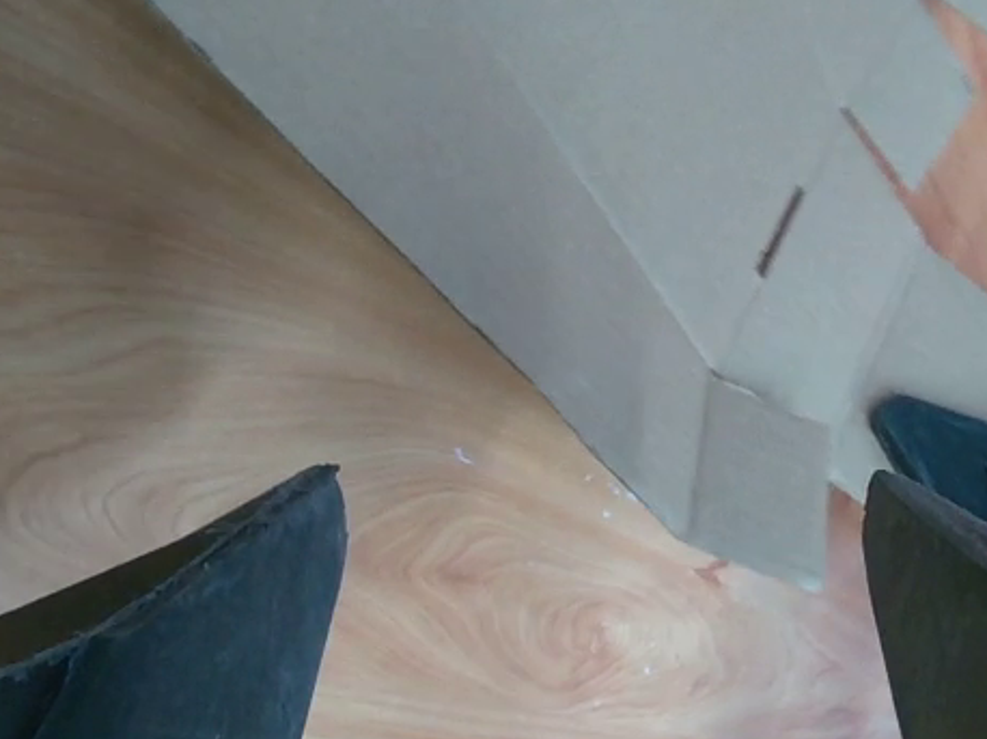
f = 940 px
- What is the forward (approach-axis) distance from the jaw tips to the cardboard at (557, 46) (centimetres)?
- 9.7 centimeters
- lateral delta fingertips to the cardboard at (557, 46)
(Unit: centimetres)
- left 1.0 centimeters
